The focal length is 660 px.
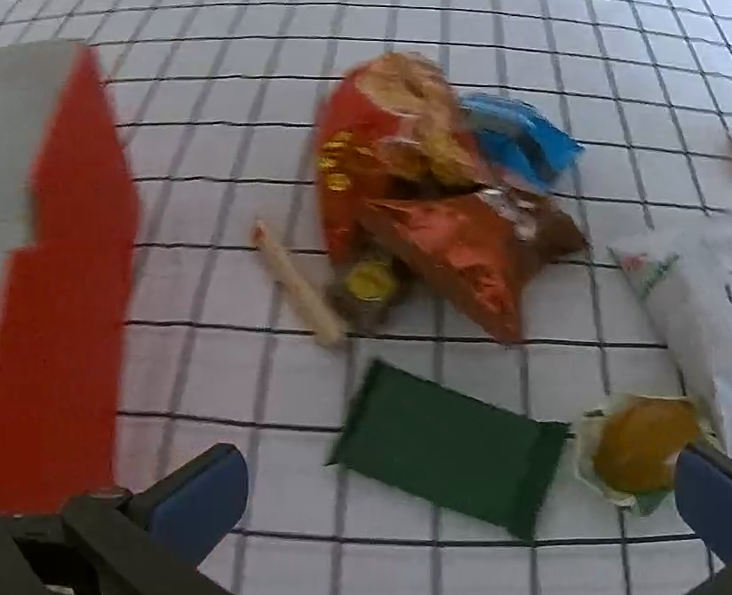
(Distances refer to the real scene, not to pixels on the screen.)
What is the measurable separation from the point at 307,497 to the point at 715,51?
1.430 ft

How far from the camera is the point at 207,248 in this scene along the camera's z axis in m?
0.329

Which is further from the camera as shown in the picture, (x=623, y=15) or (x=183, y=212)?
(x=623, y=15)

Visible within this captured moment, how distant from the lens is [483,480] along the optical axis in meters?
0.251

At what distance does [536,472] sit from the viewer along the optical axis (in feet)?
0.822

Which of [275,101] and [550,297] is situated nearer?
[550,297]

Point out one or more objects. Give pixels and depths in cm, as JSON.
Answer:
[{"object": "open red box", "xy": [59, 267], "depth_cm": 23.0}, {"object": "green packet", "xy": [452, 455], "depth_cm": 25.6}, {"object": "white wrapper", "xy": [699, 311], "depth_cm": 25.3}, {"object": "checked tabletop", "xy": [647, 73], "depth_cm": 41.4}]

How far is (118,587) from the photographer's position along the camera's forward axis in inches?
2.93

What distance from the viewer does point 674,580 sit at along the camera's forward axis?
0.227 meters

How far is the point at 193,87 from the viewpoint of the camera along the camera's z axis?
1.328 feet

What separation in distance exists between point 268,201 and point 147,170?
0.260 feet

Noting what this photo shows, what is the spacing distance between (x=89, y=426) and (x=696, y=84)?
16.83 inches

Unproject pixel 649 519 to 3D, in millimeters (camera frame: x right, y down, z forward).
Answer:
(114, 92, 243)

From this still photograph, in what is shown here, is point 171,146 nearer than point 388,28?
Yes

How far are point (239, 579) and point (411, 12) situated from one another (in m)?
0.389

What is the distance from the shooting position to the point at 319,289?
31.2cm

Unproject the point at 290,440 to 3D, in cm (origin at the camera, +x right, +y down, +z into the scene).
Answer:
(-3.2, 5.9, 27.0)

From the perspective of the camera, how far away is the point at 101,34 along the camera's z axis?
44.9 cm
